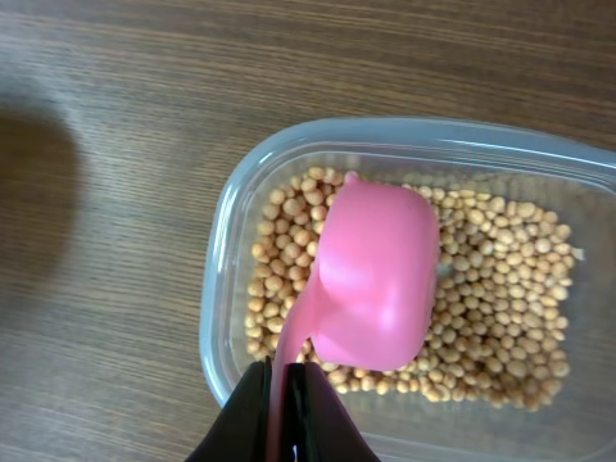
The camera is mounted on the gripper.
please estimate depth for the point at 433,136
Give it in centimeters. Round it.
14
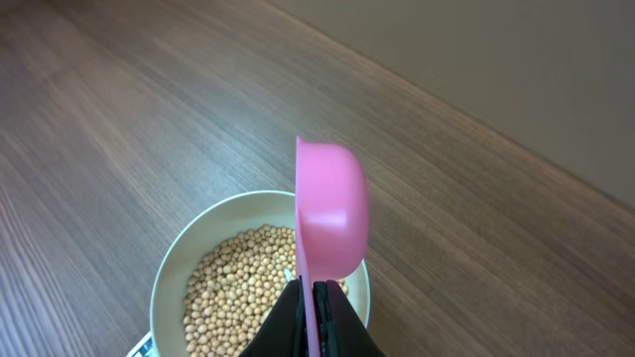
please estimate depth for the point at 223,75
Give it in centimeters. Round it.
50
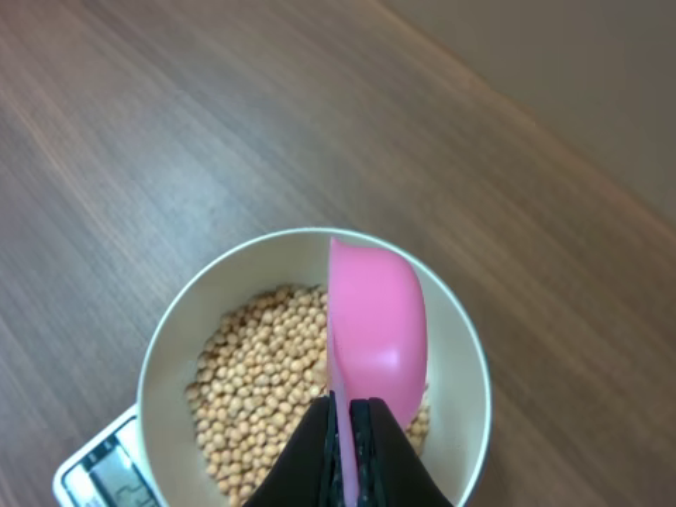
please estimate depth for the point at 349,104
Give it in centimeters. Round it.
43
